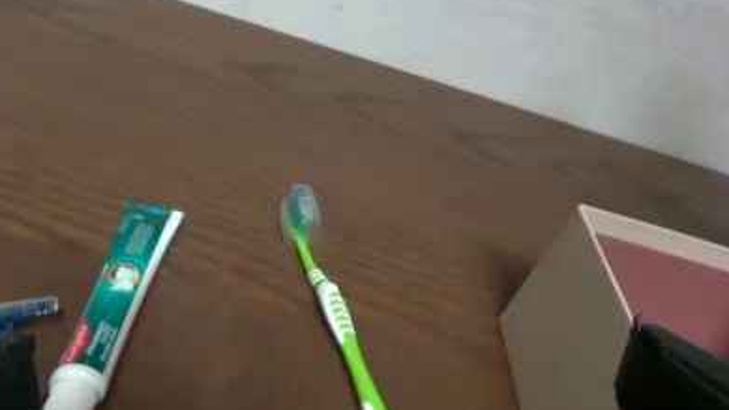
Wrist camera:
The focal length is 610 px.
Could you work out how far sideways the hand must move to line up with the tube @ <148, 227>? [m] Answer: left: 0.090
Give me the range from the camera to the tube @ <148, 227>. [m] Answer: 0.325
